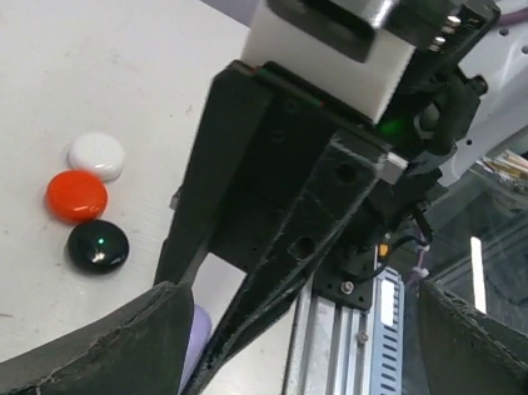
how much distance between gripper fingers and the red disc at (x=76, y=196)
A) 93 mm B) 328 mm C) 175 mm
B)
